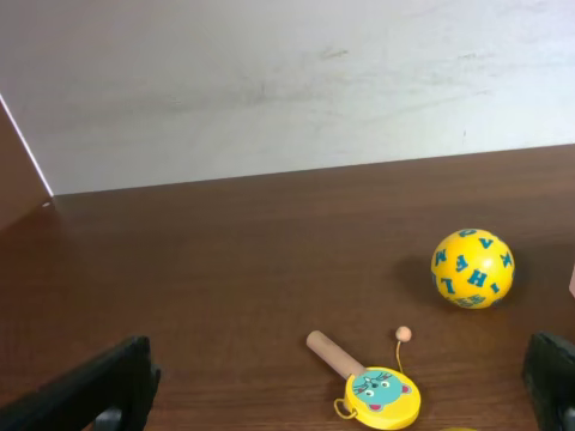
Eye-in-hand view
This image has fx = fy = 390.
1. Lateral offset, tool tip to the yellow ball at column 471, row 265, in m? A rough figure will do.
Roughly 0.10 m right.
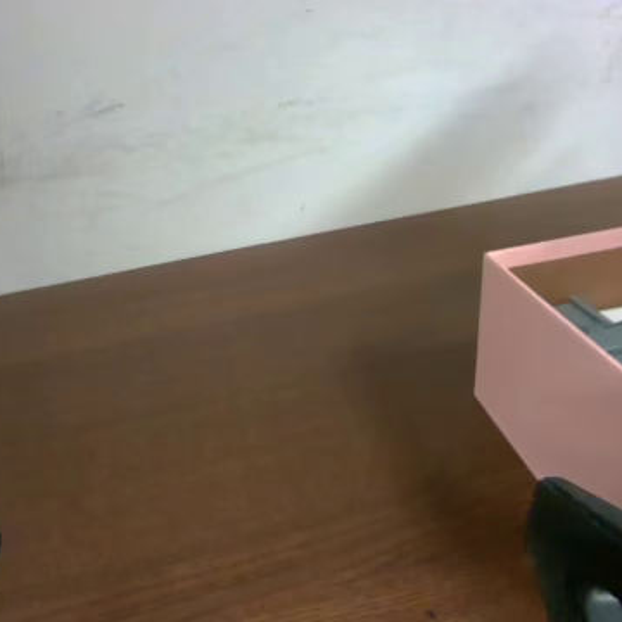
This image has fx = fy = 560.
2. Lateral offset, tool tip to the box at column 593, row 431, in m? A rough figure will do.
Roughly 0.14 m right.
